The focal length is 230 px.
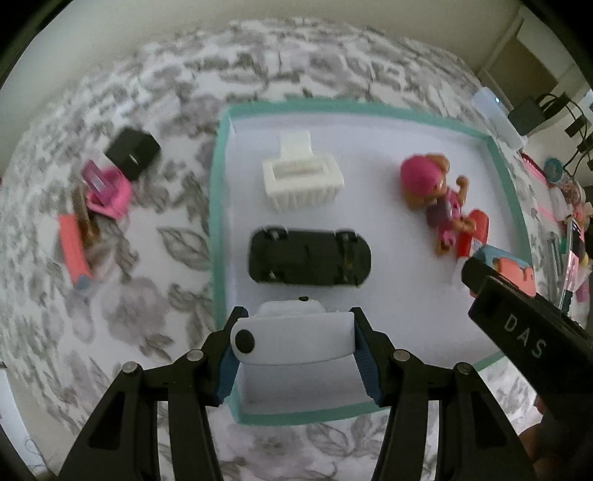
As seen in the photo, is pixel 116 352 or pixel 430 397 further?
pixel 116 352

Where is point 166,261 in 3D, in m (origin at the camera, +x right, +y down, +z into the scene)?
(-0.102, 0.006, 0.161)

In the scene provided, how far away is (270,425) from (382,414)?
3.64 inches

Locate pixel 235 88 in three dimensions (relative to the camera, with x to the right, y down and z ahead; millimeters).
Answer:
(-65, -181, 195)

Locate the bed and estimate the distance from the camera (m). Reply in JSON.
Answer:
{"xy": [156, 93], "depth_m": 0.195}

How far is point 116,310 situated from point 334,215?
203 mm

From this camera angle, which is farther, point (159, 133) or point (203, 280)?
point (159, 133)

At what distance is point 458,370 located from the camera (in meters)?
0.061

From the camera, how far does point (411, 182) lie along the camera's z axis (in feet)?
0.481

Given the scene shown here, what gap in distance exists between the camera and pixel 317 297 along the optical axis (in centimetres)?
15.7

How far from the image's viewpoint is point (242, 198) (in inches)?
6.65

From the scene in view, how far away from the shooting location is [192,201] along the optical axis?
0.559 ft

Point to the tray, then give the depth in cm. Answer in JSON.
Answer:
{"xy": [219, 192], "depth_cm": 15.0}

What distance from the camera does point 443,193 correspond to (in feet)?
0.476

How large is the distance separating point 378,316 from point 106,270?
0.777ft

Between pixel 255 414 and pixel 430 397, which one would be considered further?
pixel 255 414

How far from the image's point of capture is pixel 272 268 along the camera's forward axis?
5.25 inches

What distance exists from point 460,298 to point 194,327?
221 millimetres

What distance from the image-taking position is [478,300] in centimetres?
7.6
